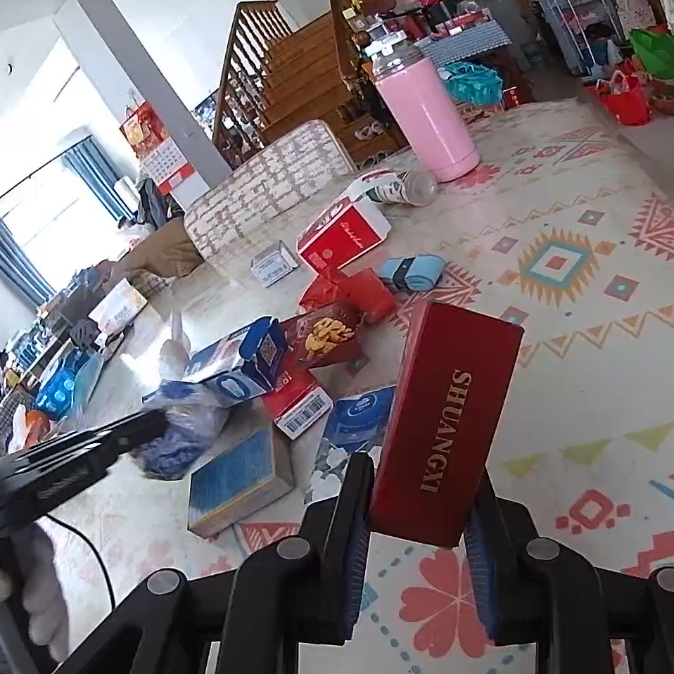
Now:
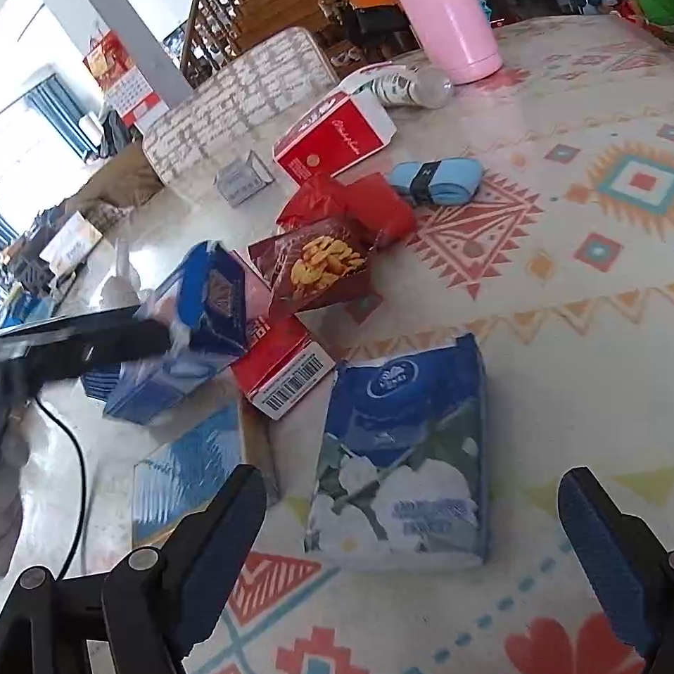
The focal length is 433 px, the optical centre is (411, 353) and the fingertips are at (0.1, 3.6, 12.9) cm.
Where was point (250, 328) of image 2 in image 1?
[279, 378]
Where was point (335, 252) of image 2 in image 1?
[334, 329]
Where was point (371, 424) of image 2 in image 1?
[347, 430]
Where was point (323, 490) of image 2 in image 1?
[317, 469]
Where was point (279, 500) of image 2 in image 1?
[294, 489]
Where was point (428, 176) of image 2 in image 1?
[405, 269]
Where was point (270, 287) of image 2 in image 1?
[293, 351]
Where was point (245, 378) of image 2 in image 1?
[273, 409]
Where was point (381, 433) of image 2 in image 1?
[352, 434]
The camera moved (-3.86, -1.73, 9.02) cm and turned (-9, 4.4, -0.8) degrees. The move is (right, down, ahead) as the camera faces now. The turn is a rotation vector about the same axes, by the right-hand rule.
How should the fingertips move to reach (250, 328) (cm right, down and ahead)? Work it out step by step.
In image 1: (279, 378)
Lens distortion: too large to triangulate
Estimated depth ≈ 19.2 cm
Right of the camera ≈ -7.5 cm
Down from the camera ≈ -1.2 cm
From the fingertips = (right, down, depth) - fingertips = (-7.5, -1.2, 19.2) - (0.1, 3.6, 12.9) = (-7.6, -4.8, 6.3) cm
Between the fingers? no
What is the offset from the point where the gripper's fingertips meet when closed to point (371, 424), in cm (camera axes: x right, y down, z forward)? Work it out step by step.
In image 1: (347, 430)
Lens distortion: small
With the camera's turn undone = (347, 430) rotated by (9, -4.4, 0.8) degrees = (313, 361)
Parallax in y = 361 - 424 = -63 px
Pixels from centre = 361 - 353 = 8 px
Depth = (focal length × move down - pixels from centre × move ahead) / parallax = (433 × (-1.73) - 8 × 9.02) / (-63) = (-749.09 - 72.16) / (-63) = -821.25 / (-63) = 13.0 cm
Right of the camera = (x - centre x) × depth / focal length = (371 - 411) × 13.0 / 433 = -1.2 cm
Down from the camera = (y - centre y) × depth / focal length = (424 - 353) × 13.0 / 433 = 2.1 cm
From the fingertips = (right, down, depth) - fingertips = (-1.2, 2.1, 13.0) - (0.1, 3.6, 12.9) = (-1.3, -1.5, 0.1) cm
Between the fingers? maybe
